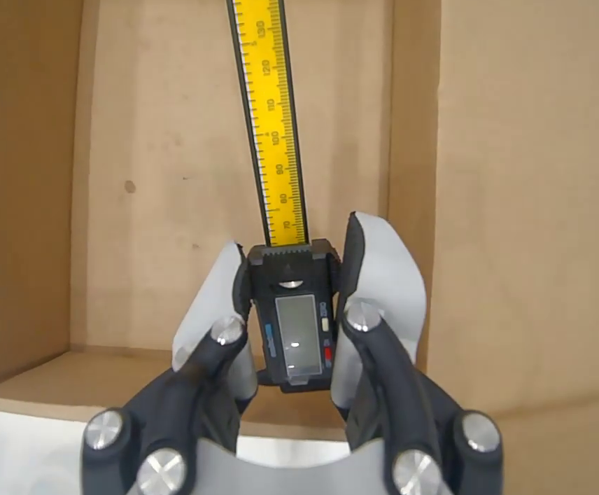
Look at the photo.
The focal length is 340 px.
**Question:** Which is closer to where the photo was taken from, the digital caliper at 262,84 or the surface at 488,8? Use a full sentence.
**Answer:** Looking at the digital caliper at 262,84 and the surface at 488,8, what sits nearer the lens is the digital caliper at 262,84.

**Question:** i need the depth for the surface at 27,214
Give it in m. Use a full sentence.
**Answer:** Along the camera's viewing axis, the surface at 27,214 is 0.180 m out.

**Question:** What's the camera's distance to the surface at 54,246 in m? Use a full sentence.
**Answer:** Judging by eye, the surface at 54,246 is 0.200 m from the camera.

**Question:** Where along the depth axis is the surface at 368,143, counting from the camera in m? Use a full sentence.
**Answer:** In this image, the depth of the surface at 368,143 is roughly 0.203 m.

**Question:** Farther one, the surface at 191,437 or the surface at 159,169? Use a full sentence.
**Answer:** Between the surface at 191,437 and the surface at 159,169, the object deeper in the scene is the surface at 159,169.

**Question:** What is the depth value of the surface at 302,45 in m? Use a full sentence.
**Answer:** Looking through the camera, the surface at 302,45 is about 0.204 m away.

